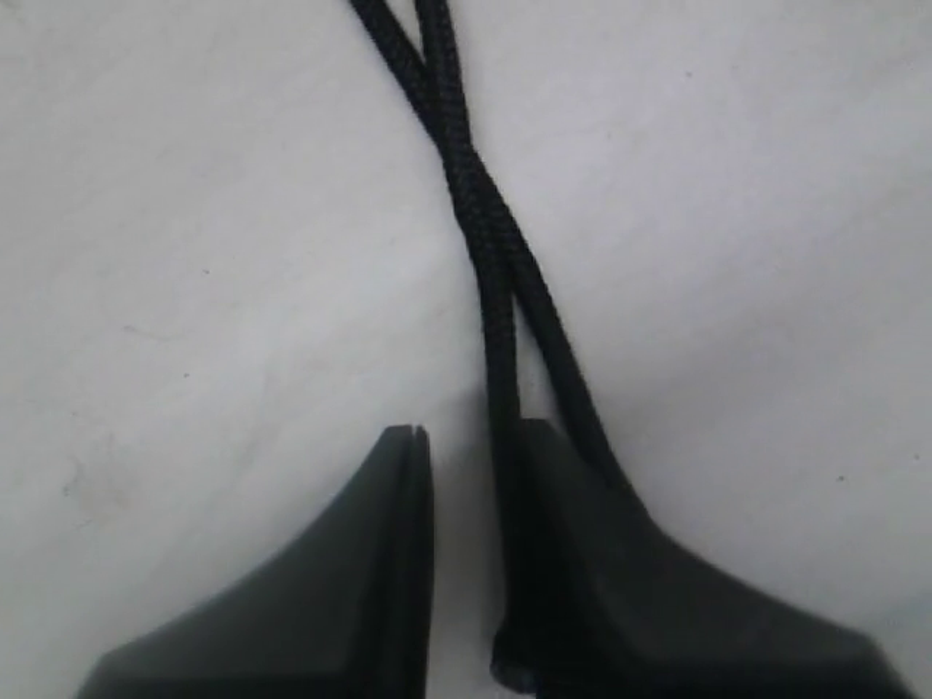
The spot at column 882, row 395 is 0 centimetres above the table.
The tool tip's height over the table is 3 centimetres.
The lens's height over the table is 15 centimetres.
